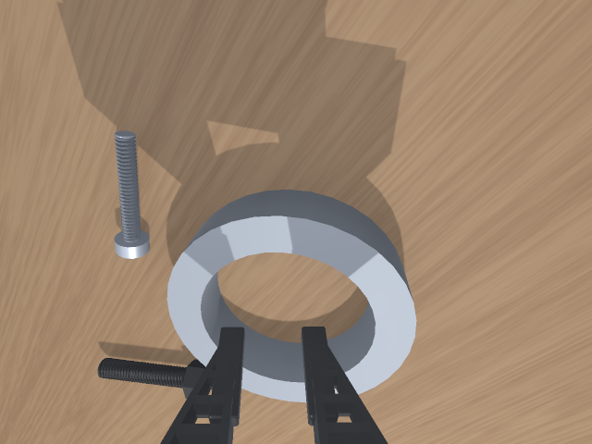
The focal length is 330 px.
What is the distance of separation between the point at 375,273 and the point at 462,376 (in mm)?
101

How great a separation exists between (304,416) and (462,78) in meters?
0.21

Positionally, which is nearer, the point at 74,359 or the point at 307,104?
the point at 307,104

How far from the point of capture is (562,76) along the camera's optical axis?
10.9 centimetres

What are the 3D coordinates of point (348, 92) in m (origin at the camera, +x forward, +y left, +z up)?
(0.117, -0.018, 0.046)

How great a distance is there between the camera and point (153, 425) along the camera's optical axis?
0.799 ft

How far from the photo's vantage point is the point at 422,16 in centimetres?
10.5

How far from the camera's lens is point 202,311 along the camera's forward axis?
0.15 meters

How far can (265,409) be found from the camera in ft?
0.70

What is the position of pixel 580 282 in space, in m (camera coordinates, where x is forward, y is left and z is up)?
(0.144, -0.117, -0.025)

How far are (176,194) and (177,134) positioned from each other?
0.03 meters

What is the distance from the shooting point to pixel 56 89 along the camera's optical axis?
0.13 metres

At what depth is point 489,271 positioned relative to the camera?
146 millimetres

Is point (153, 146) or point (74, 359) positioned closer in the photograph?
point (153, 146)

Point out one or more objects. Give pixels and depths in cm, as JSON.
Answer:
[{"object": "bolt", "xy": [129, 195], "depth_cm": 13.5}]

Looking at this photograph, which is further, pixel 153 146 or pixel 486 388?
pixel 486 388

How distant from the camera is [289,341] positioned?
0.595 feet

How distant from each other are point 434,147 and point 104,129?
132mm
